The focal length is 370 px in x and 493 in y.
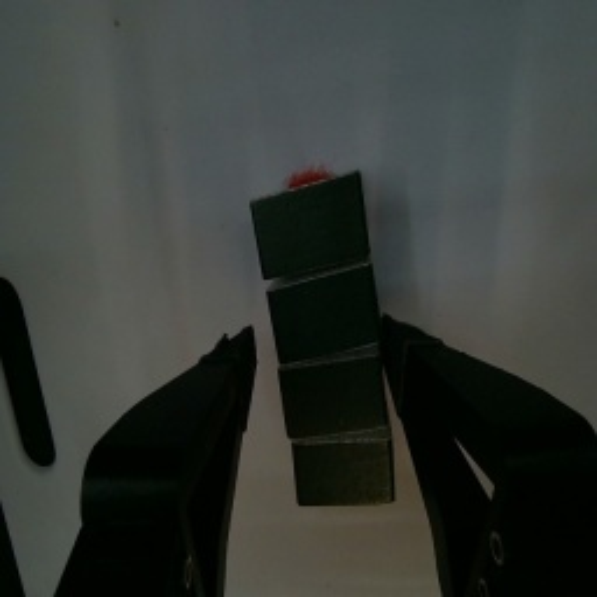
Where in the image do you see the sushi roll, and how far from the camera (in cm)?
(318, 257), 11.9 cm

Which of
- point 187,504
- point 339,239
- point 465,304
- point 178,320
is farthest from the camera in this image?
point 178,320

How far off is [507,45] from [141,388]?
0.586 feet

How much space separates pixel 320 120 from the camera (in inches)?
5.37

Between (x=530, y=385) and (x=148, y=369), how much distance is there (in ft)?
0.485

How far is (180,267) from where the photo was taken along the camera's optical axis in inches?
6.10

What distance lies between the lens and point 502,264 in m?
0.134

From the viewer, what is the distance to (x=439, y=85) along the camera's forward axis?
0.420 feet

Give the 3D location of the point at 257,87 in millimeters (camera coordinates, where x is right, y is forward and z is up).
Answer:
(-16, 138, 60)

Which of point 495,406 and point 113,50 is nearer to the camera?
point 495,406

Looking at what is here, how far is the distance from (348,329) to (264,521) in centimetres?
9.1

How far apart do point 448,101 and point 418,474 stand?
96 mm

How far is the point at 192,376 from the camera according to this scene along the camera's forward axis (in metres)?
0.102

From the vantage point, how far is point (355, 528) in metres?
0.162

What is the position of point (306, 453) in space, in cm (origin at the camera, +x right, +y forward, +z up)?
(0.2, 12.6, -4.0)

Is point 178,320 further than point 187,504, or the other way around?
point 178,320

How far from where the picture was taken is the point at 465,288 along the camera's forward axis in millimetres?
138

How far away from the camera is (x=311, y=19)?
0.431 ft
